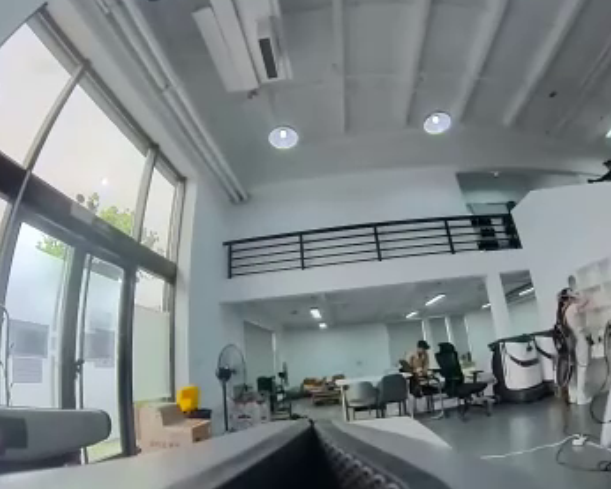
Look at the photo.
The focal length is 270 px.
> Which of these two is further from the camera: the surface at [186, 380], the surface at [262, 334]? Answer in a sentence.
The surface at [262, 334] is further away.
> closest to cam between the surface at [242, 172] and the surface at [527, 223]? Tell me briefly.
Closer: the surface at [527, 223]
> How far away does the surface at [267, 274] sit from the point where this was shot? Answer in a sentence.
It's roughly 4.90 metres from the lens.
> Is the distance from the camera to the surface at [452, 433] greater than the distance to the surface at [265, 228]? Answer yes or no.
No
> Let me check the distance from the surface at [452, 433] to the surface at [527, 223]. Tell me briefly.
~3.98 metres
